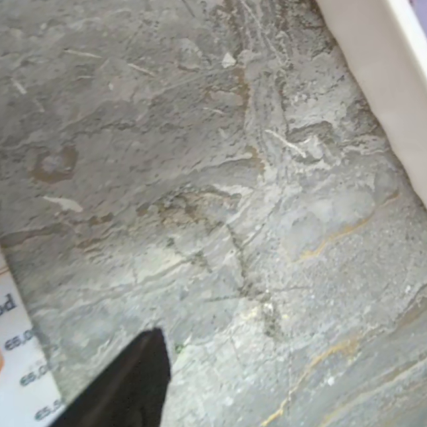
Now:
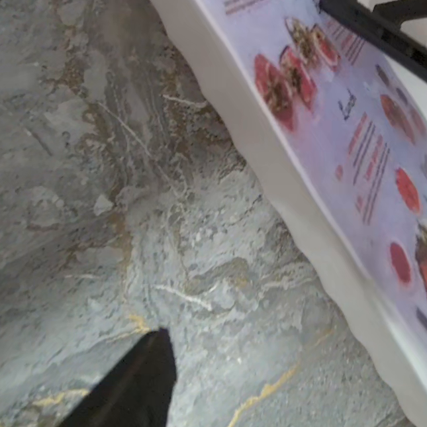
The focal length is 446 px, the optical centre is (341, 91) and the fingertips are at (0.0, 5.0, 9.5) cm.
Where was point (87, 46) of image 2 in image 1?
out of view
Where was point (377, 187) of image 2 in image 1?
out of view
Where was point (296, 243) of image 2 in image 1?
[373, 113]
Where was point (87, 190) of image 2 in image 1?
[218, 48]
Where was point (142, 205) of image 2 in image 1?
[256, 66]
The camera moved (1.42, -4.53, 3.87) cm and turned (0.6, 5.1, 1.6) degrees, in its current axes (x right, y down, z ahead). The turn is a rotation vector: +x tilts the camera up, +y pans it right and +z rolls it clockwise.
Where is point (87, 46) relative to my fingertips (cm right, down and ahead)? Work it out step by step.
Same point in image 1: out of view, so can't triangulate
Depth by eye ≈ 15.6 cm
Right of the camera = (x − centre x) × depth / focal length = (87 − 341) × 15.6 / 446 = -8.9 cm
Down from the camera = (y − centre y) × depth / focal length = (46 − 91) × 15.6 / 446 = -1.6 cm
From the fingertips = (right, down, depth) − fingertips = (-8.9, -1.6, 15.6) − (0.0, 5.0, 9.5) = (-8.9, -6.6, 6.1) cm
If I closed now, would that point be between the fingertips? no
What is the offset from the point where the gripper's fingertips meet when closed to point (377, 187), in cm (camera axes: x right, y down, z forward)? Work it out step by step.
Same point in image 1: out of view, so can't triangulate
Depth by eye ≈ 14.6 cm
Right of the camera ≈ 1.2 cm
Down from the camera ≈ 2.9 cm
From the fingertips = (right, down, depth) − fingertips = (1.2, 2.9, 14.6) − (0.0, 5.0, 9.5) = (1.2, -2.1, 5.1) cm
If I closed now, would that point be between the fingertips? no
